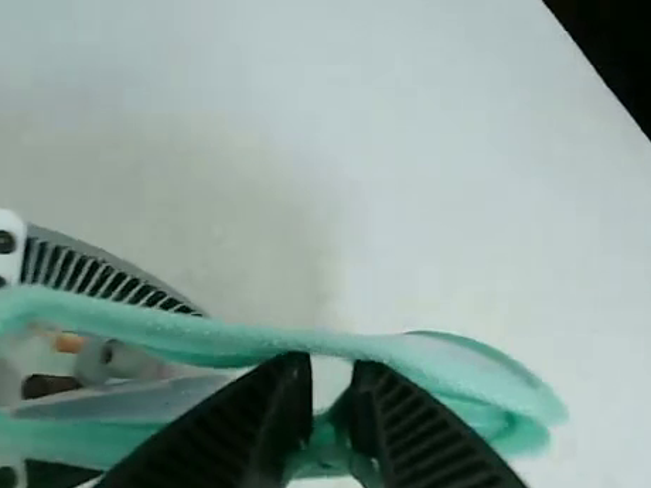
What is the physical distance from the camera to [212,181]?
0.343 m

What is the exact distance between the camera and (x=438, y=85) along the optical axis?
40.0 cm

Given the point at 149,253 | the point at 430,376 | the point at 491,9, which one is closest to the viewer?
the point at 430,376

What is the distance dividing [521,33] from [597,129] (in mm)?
82

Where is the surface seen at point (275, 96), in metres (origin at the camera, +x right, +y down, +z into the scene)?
(-0.029, -0.084, 0.369)

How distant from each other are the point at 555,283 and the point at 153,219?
0.755ft

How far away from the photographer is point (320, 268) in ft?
1.118

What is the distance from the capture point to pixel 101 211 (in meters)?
0.322

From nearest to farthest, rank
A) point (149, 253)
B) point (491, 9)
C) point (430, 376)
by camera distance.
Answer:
point (430, 376)
point (149, 253)
point (491, 9)

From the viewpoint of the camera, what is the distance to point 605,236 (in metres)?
0.392

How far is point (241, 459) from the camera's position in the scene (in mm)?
100

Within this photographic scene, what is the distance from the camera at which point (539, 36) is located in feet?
1.418

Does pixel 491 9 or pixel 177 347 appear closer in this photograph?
pixel 177 347

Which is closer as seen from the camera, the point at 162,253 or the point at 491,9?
the point at 162,253

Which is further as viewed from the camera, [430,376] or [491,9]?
[491,9]

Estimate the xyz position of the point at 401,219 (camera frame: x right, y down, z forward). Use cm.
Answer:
(4.3, -1.4, 36.2)

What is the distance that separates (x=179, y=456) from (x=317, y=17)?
0.342 meters

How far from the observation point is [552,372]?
0.353m

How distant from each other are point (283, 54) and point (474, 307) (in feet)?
0.604

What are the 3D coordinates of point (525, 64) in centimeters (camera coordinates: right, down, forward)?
(13.2, -11.8, 42.2)

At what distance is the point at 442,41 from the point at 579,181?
12.5 cm

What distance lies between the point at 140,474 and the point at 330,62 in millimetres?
326

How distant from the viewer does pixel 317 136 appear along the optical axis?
367 millimetres
